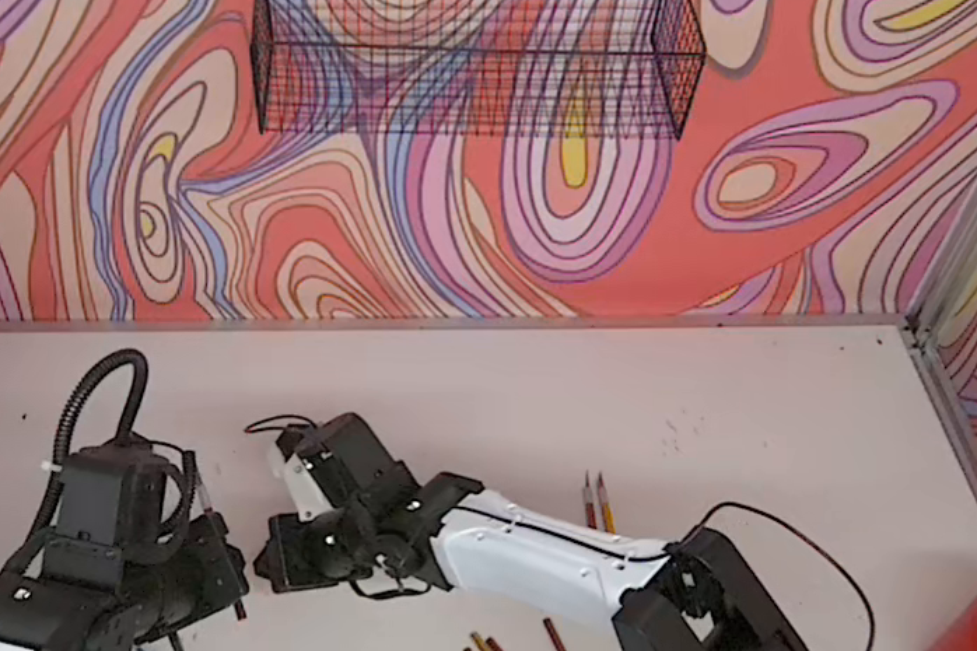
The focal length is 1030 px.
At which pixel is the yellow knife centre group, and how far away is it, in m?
(475, 639), 0.962 m
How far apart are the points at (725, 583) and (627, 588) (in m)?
0.06
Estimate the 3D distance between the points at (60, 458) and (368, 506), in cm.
25.5
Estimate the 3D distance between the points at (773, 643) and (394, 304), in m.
0.73
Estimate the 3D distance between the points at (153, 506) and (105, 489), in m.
0.04
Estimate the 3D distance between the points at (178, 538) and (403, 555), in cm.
16.4
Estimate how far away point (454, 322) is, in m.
1.25
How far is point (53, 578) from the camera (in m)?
0.62
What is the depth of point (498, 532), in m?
0.71
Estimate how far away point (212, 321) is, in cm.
125.8
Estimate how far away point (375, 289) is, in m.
1.23
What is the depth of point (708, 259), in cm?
121.6
